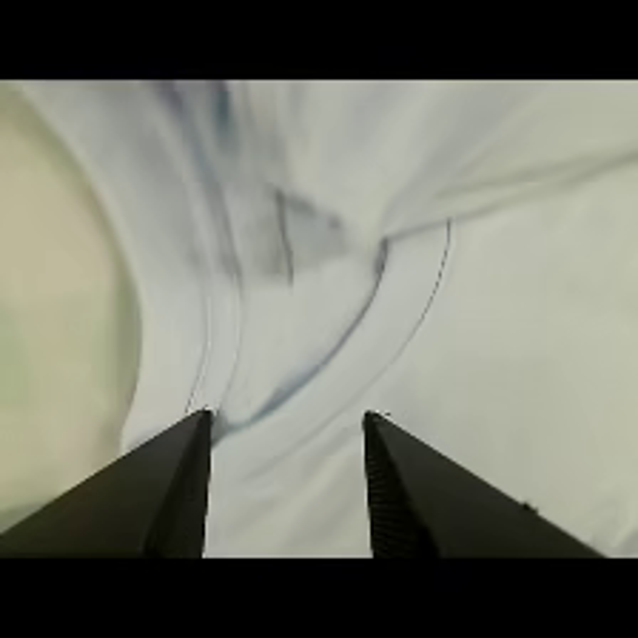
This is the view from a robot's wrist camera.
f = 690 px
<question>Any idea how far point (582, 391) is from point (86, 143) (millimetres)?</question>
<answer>about 239 mm</answer>
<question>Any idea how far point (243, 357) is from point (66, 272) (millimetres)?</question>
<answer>about 66 mm</answer>
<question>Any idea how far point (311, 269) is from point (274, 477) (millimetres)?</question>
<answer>about 87 mm</answer>
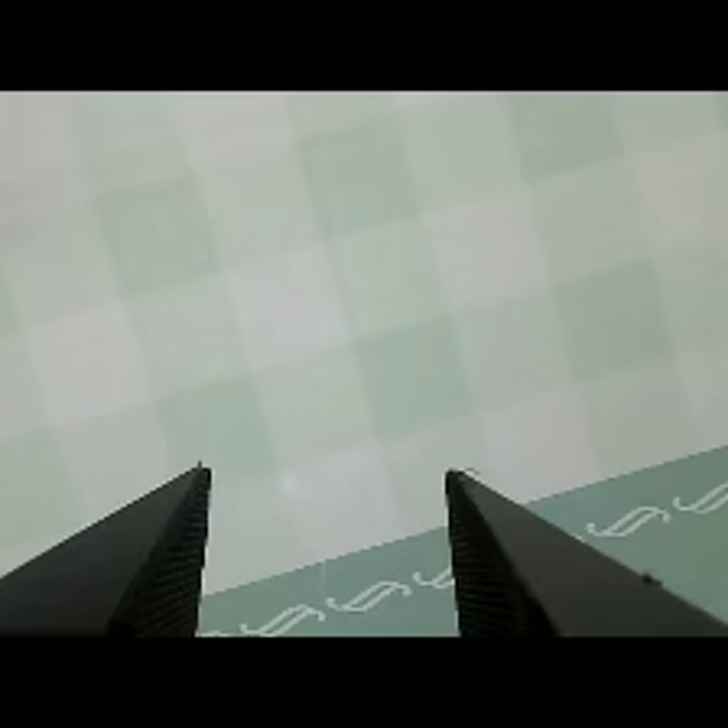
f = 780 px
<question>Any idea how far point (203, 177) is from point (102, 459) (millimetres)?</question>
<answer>about 111 mm</answer>
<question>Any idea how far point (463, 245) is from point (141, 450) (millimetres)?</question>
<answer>about 142 mm</answer>
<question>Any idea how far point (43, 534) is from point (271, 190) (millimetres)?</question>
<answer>about 155 mm</answer>
